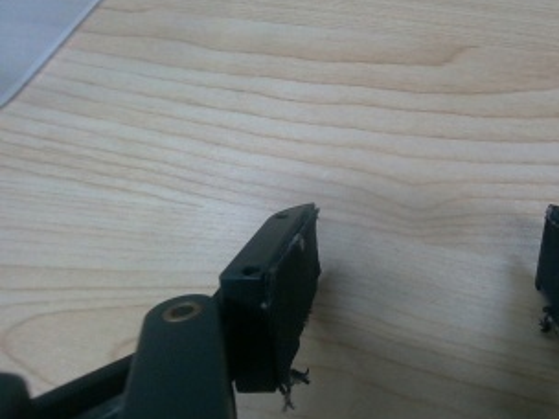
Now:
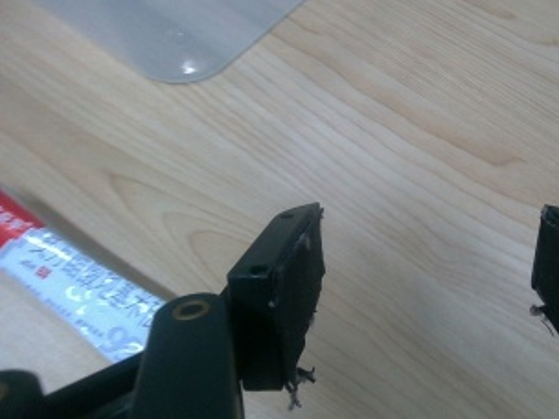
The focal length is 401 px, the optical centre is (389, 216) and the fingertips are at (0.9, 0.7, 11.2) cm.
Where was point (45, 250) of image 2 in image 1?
out of view
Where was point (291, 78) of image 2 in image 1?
[121, 69]
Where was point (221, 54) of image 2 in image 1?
[12, 76]
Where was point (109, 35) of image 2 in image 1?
out of view
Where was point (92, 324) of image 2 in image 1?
out of view
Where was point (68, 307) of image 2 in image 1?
out of view
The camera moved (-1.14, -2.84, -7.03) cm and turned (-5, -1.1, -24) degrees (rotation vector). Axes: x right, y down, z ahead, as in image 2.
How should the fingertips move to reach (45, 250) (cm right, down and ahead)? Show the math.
Match in image 1: out of view, so can't triangulate
Depth ~ 14.5 cm
Right of the camera = (x - centre x) * depth / focal length = (45 - 389) * 14.5 / 401 = -12.4 cm
Down from the camera = (y - centre y) * depth / focal length = (250 - 216) * 14.5 / 401 = 1.2 cm
Offset = (right, down, depth) - fingertips = (-12.4, 1.2, 14.5) - (0.9, 0.7, 11.2) = (-13.3, 0.5, 3.3) cm
Between the fingers? no
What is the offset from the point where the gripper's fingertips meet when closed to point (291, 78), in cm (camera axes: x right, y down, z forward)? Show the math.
Match in image 1: (121, 69)
Lens distortion: small
Without the rotation = (121, 69) rotated by (5, 1.1, 24) degrees = (212, -69)
Parallax in y = -69 - 78 = -147 px
Pixels from centre = -69 - 216 = -285 px
Depth = (focal length * move down - pixels from centre * move ahead) / parallax = (401 * (-2.84) - (-285) * (-7.03)) / (-147) = (-1138.84 - 2003.55) / (-147) = -3142.39 / (-147) = 21.4 cm
Right of the camera = (x - centre x) * depth / focal length = (291 - 389) * 21.4 / 401 = -5.2 cm
Down from the camera = (y - centre y) * depth / focal length = (78 - 216) * 21.4 / 401 = -7.4 cm
Offset = (right, down, depth) - fingertips = (-5.2, -7.4, 21.4) - (0.9, 0.7, 11.2) = (-6.1, -8.1, 10.2) cm
Between the fingers? no
